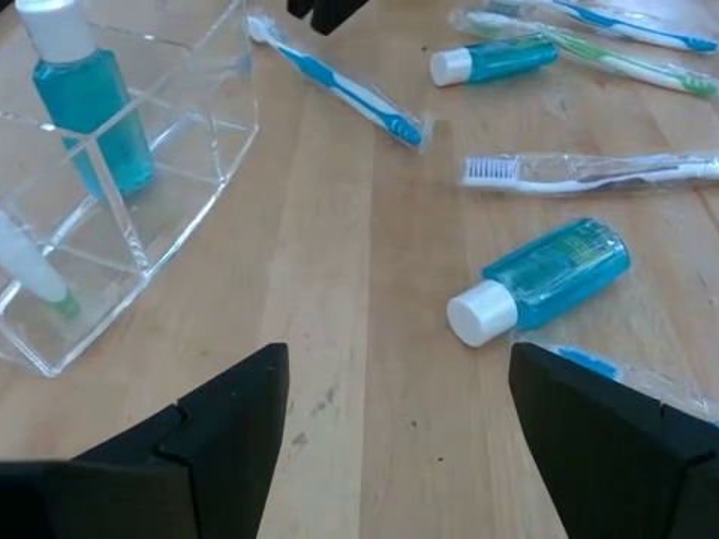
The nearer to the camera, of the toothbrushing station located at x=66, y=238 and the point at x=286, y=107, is the toothbrushing station located at x=66, y=238.
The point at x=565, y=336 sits 21 centimeters from the camera.
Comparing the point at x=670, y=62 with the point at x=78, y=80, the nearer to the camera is the point at x=78, y=80.
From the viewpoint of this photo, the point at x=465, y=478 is 17 centimeters away.
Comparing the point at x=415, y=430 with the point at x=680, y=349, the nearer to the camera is the point at x=415, y=430.
